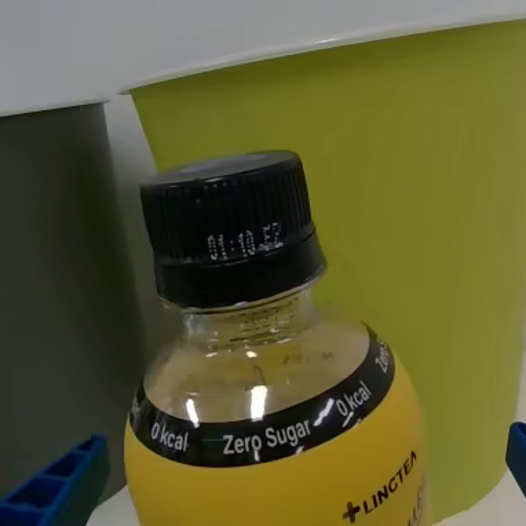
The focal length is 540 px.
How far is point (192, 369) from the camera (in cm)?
9.5
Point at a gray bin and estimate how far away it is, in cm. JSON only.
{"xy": [43, 287], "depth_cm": 28.0}
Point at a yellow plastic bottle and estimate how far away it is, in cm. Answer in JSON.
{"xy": [291, 507], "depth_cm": 8.6}
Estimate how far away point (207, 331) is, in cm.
9.2
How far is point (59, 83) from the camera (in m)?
0.383
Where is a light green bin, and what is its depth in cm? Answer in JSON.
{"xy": [395, 259], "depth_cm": 21.2}
